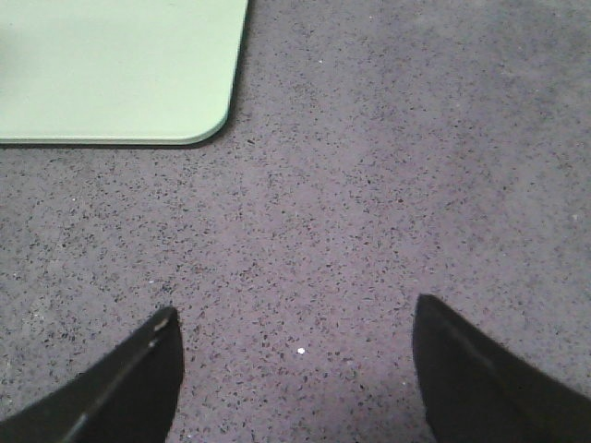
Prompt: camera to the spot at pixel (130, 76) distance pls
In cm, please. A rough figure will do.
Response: 41 cm

